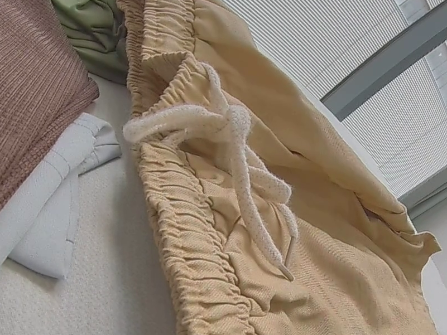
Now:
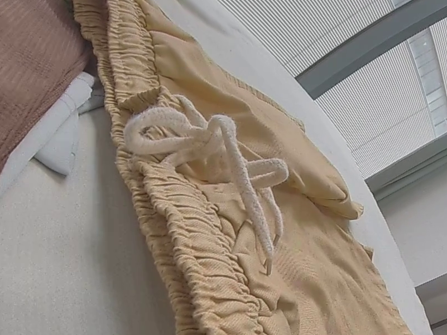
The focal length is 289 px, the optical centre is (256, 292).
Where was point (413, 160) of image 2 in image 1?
[442, 176]
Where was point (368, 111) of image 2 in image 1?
[393, 130]
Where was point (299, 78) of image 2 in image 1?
[322, 100]
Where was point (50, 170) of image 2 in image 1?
[36, 273]
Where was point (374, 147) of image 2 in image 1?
[402, 167]
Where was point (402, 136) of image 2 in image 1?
[429, 153]
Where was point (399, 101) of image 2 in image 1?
[424, 117]
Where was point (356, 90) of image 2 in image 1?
[380, 110]
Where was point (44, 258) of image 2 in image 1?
out of view
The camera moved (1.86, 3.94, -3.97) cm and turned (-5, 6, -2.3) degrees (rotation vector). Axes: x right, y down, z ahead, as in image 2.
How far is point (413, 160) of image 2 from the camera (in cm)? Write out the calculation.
Match in image 1: (442, 176)
Lens distortion: too large to triangulate
Depth ≈ 185.4 cm
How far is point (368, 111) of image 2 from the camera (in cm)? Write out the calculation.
Match in image 1: (393, 130)
Lens distortion: too large to triangulate
Depth ≈ 147.5 cm
